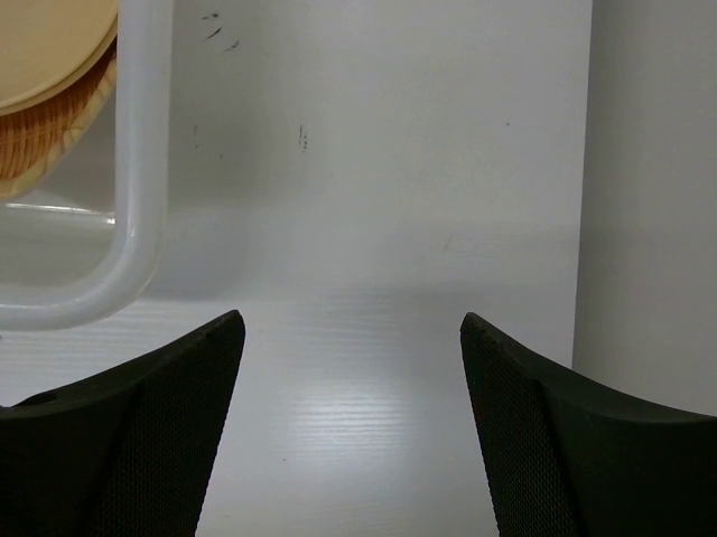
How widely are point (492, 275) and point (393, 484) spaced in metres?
0.179

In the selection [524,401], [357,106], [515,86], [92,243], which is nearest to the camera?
[524,401]

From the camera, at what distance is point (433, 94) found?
12.78 inches

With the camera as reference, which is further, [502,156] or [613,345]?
[613,345]

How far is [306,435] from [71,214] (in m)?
0.216

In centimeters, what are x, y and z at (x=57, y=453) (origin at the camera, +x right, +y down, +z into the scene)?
(-4.4, 2.6, 6.1)

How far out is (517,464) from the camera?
9.3cm

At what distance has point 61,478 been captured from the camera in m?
0.062

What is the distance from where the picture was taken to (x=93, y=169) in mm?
275

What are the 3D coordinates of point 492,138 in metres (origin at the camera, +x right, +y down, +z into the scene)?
(0.095, -0.098, 0.338)

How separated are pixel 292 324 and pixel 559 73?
0.940 feet

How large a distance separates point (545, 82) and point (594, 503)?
35.1cm

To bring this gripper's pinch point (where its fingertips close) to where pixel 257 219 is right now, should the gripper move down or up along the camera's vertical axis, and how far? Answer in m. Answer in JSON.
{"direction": "up", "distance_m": 0.050}

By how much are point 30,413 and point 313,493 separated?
0.297 meters

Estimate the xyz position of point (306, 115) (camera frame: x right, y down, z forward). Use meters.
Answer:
(-0.043, -0.104, 0.304)

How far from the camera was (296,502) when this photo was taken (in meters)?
0.320

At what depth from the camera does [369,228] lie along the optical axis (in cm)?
32.0

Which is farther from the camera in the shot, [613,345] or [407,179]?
[613,345]

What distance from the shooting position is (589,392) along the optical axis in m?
0.081

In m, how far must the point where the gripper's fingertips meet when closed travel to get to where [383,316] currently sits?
0.179

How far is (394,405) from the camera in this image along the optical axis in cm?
33.3

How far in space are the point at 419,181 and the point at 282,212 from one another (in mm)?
103

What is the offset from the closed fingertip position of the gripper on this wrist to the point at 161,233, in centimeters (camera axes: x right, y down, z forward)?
(-7.6, -3.2, 2.4)

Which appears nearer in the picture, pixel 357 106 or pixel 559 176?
pixel 357 106

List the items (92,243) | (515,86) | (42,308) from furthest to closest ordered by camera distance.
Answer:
1. (515,86)
2. (92,243)
3. (42,308)

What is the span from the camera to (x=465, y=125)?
332 mm

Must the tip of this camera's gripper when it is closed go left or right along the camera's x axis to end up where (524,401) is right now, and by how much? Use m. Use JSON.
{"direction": "right", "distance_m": 0.037}
